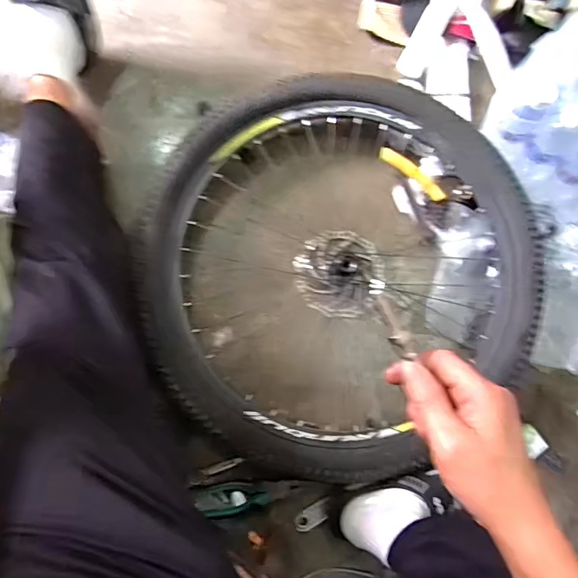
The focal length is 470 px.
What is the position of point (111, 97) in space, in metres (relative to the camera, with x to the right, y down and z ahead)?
(-0.311, -0.336, 0.856)

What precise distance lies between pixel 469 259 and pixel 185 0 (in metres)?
0.70

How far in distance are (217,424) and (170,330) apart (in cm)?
15.9

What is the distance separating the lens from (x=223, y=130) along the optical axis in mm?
765

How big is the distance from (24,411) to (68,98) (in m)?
0.51

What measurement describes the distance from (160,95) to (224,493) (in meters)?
0.69

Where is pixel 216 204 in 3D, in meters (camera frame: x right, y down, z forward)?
(-0.124, -0.144, 0.818)

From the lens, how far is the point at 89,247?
668 mm

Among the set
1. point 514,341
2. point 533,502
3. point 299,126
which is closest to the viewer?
point 533,502

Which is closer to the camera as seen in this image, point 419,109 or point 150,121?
point 419,109

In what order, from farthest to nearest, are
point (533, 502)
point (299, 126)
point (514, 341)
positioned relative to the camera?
point (299, 126)
point (514, 341)
point (533, 502)

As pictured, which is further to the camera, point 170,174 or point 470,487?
point 170,174

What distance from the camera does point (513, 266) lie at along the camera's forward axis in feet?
2.44

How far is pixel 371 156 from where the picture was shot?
31.63 inches

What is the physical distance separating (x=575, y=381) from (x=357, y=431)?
0.40 m

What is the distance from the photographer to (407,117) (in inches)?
30.76

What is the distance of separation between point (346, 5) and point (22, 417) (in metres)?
0.86

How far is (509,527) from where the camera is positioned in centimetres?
28.8

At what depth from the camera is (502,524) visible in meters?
0.29

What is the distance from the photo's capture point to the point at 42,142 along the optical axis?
0.67 m

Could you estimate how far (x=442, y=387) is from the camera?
33.0cm

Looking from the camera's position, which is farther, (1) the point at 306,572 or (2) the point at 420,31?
(2) the point at 420,31

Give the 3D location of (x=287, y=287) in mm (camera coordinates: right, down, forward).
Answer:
(-1, -3, 781)
